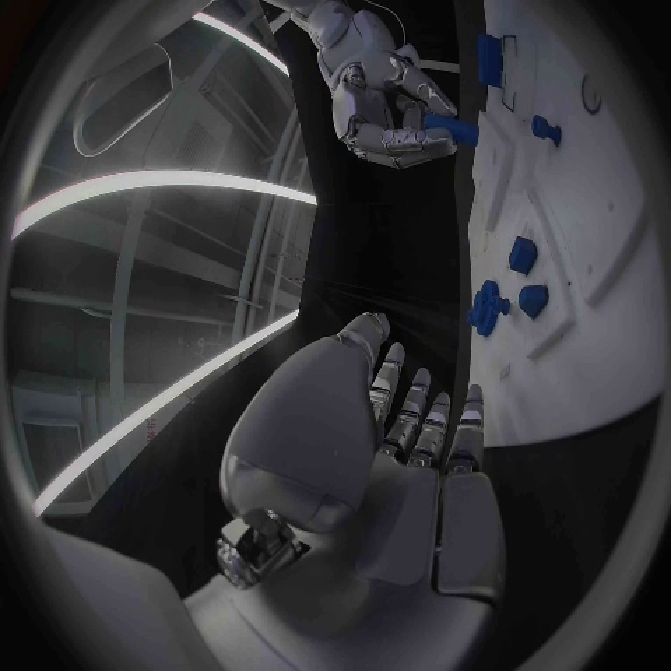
distance from camera to the surface at (x=322, y=256)	1625 millimetres
the surface at (x=218, y=182) depth from viewpoint	1176 millimetres
lens-to-surface at (x=327, y=239) distance	1588 millimetres
the surface at (x=489, y=424) camera depth	152 millimetres
